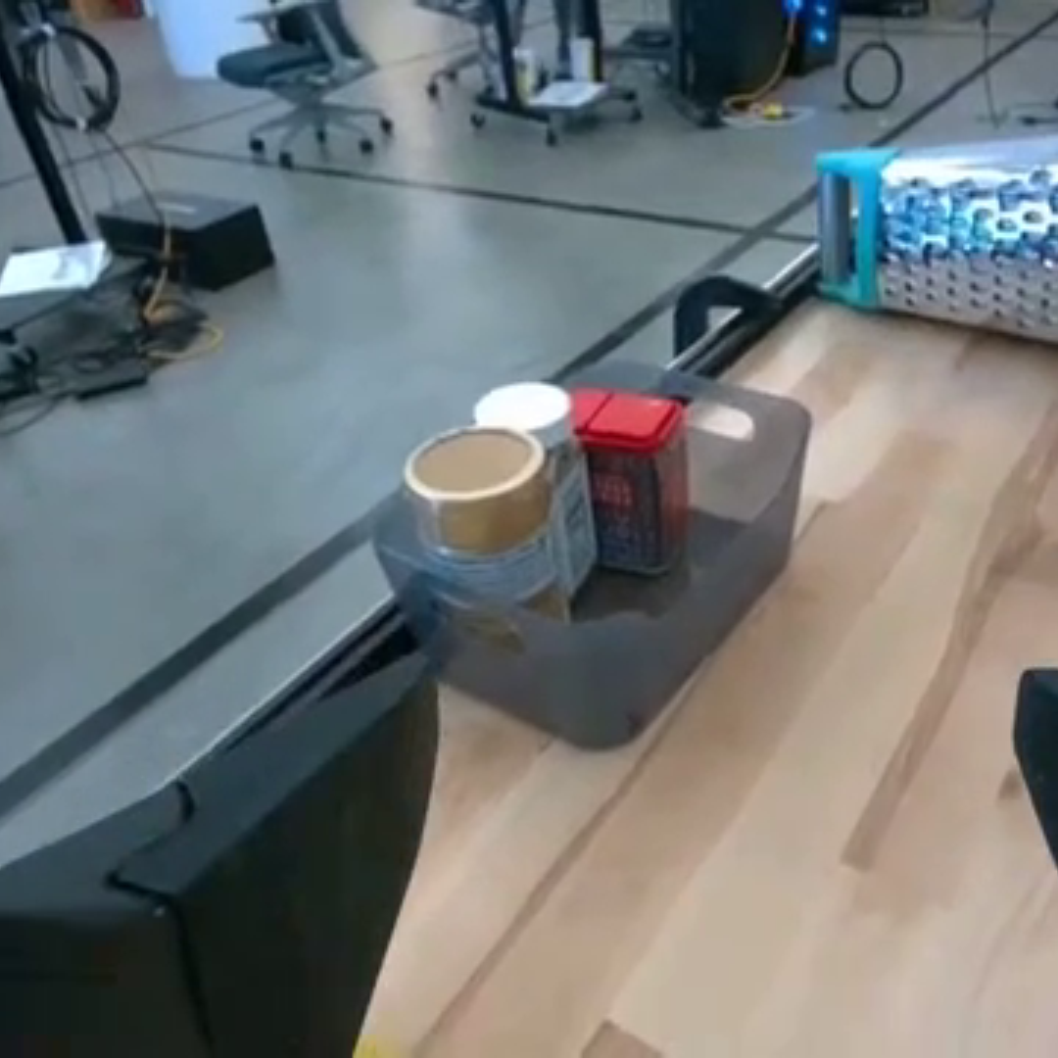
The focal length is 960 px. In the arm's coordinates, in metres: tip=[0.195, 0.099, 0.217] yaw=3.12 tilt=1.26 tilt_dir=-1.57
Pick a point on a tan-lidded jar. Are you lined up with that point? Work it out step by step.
Tan-lidded jar: pixel (480, 506)
Where the gripper would land if lowered straight down: below the picture
Error right in the picture ≈ -0.082 m
Error up in the picture ≈ 0.216 m
Picture right, in the arm's axes = (cos(yaw), sin(yaw)) = (cos(3.12), sin(3.12)) = (-1.000, 0.022)
Picture up, in the arm's axes = (-sin(yaw), cos(yaw)) = (-0.022, -1.000)
Move = error right × picture right + error up × picture up = -0.082 × (-1.000, 0.022) + 0.216 × (-0.022, -1.000) = (0.077, -0.218) m
New position = tip + move = (0.195, 0.099) + (0.077, -0.218) = (0.272, -0.119) m
Length of the move = √(0.077² + (-0.218)²) = 0.231 m
Lined up (within 0.02 m)? 0.231 ≥ 0.02, so no
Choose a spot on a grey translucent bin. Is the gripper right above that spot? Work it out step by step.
Grey translucent bin: pixel (633, 574)
Where the gripper would land if lowered straight down: below the picture
Error right in the picture ≈ -0.032 m
Error up in the picture ≈ 0.262 m
Picture right, in the arm's axes = (cos(yaw), sin(yaw)) = (cos(3.12), sin(3.12)) = (-1.000, 0.022)
Picture up, in the arm's axes = (-sin(yaw), cos(yaw)) = (-0.022, -1.000)
Move = error right × picture right + error up × picture up = -0.032 × (-1.000, 0.022) + 0.262 × (-0.022, -1.000) = (0.026, -0.263) m
New position = tip + move = (0.195, 0.099) + (0.026, -0.263) = (0.221, -0.164) m
Length of the move = √(0.026² + (-0.263)²) = 0.264 m
Lined up (within 0.02 m)? 0.264 ≥ 0.02, so no
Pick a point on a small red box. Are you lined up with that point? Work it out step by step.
Small red box: pixel (633, 480)
Where the gripper would land if lowered straight down: below the picture
Error right in the picture ≈ -0.028 m
Error up in the picture ≈ 0.270 m
Picture right, in the arm's axes = (cos(yaw), sin(yaw)) = (cos(3.12), sin(3.12)) = (-1.000, 0.022)
Picture up, in the arm's axes = (-sin(yaw), cos(yaw)) = (-0.022, -1.000)
Move = error right × picture right + error up × picture up = -0.028 × (-1.000, 0.022) + 0.270 × (-0.022, -1.000) = (0.022, -0.271) m
New position = tip + move = (0.195, 0.099) + (0.022, -0.271) = (0.217, -0.172) m
Length of the move = √(0.022² + (-0.271)²) = 0.272 m
Lined up (within 0.02 m)? 0.272 ≥ 0.02, so no
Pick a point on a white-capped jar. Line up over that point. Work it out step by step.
White-capped jar: pixel (527, 421)
Where the gripper would land if lowered straight down: below the picture
Error right in the picture ≈ -0.067 m
Error up in the picture ≈ 0.261 m
Picture right, in the arm's axes = (cos(yaw), sin(yaw)) = (cos(3.12), sin(3.12)) = (-1.000, 0.022)
Picture up, in the arm's axes = (-sin(yaw), cos(yaw)) = (-0.022, -1.000)
Move = error right × picture right + error up × picture up = -0.067 × (-1.000, 0.022) + 0.261 × (-0.022, -1.000) = (0.061, -0.262) m
New position = tip + move = (0.195, 0.099) + (0.061, -0.262) = (0.256, -0.163) m
Length of the move = √(0.061² + (-0.262)²) = 0.269 m
Lined up to begin with (within 0.02 m)? 0.269 ≥ 0.02, so no
